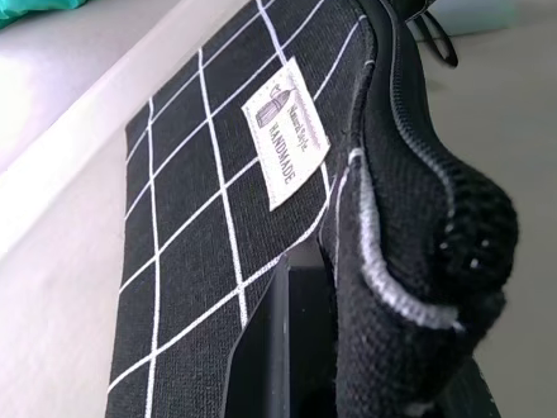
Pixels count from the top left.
estimated depth of the pale green highlighter at (475, 12)	23.0 cm.
the point at (214, 351) depth	12.7 cm.
the point at (538, 20) or the point at (153, 392) farther away	The point at (538, 20).
the point at (165, 281) distance from the pale green highlighter at (475, 12)	18.5 cm.
the point at (269, 63) observed depth	17.9 cm.
camera-to-point at (165, 281) distance	15.8 cm.
sensor-to-point at (403, 39) distance	11.3 cm.
